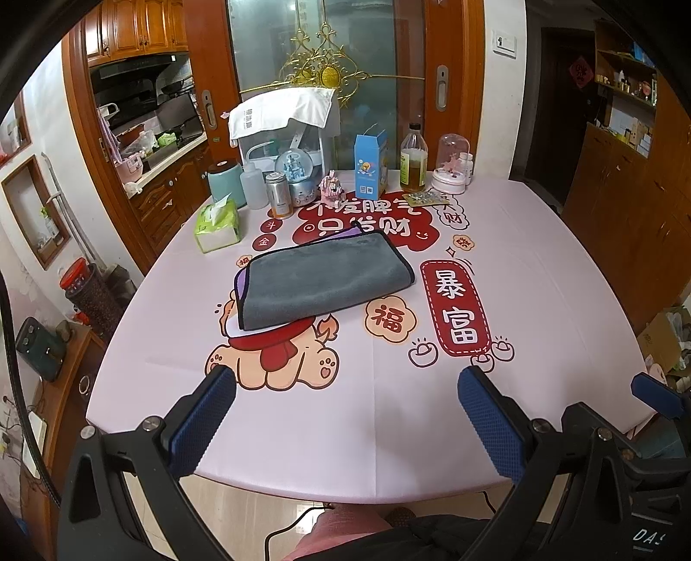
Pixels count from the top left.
Estimate how far from the lens the translucent plastic bottle near (255, 184) is. Measure in millimeters. Number only.
Answer: 639
Tell me the distance from the viewpoint to the green tissue pack near (217, 225). Measure in millimeters. Number only.
Answer: 544
Depth of the small pink toy near (331, 189) from the viewer, in millimeters? Number only.
Answer: 622
Tell me which of the blue carton near (370, 163) and the spot at (188, 425) is more distant from the lens.
Answer: blue carton near (370, 163)
Given 210 millimeters, is the pink printed tablecloth near (540, 276) nearer the camera than that?
Answer: no
